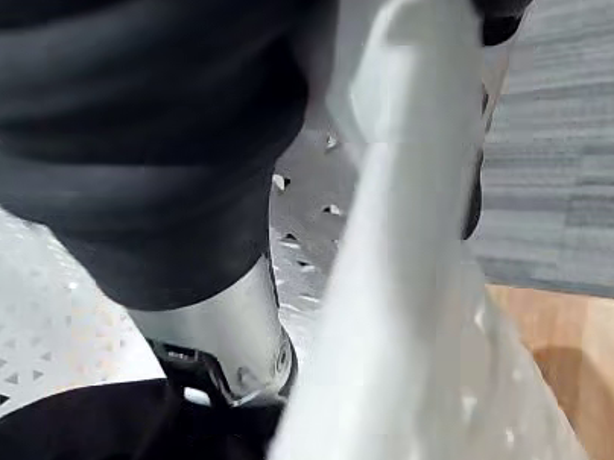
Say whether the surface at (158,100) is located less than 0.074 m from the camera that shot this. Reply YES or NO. YES
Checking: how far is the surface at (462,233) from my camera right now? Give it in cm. about 6.5 cm
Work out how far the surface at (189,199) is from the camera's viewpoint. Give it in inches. about 2.2 in
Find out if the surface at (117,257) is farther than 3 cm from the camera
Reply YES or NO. YES
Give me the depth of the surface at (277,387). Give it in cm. about 8.7 cm
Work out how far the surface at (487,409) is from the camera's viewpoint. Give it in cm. about 6.7 cm
